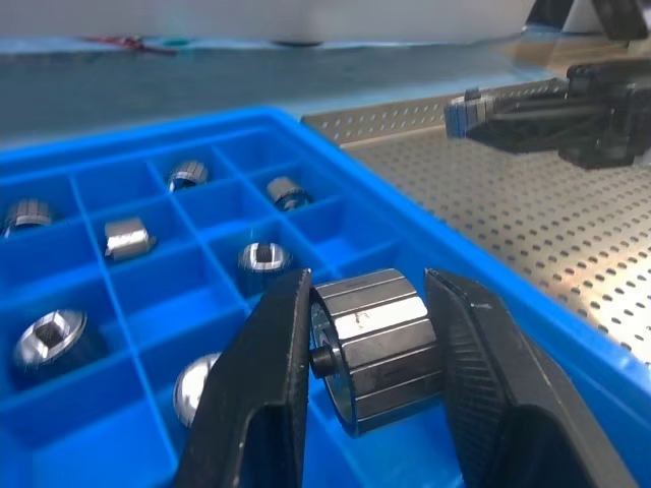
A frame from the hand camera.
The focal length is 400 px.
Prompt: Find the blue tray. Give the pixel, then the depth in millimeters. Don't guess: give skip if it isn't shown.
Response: (336, 151), 277 mm

